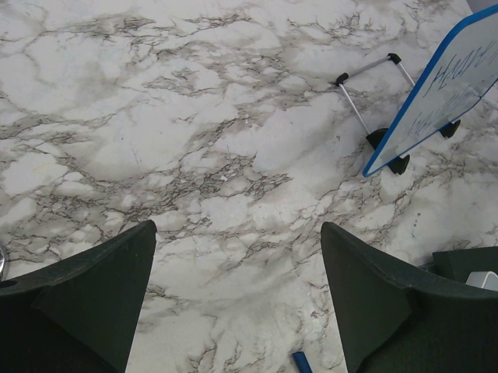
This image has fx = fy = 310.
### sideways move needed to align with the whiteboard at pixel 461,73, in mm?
240 mm right.

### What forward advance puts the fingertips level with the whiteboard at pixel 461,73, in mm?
~234 mm.

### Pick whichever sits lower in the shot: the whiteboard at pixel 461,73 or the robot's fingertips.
The robot's fingertips.

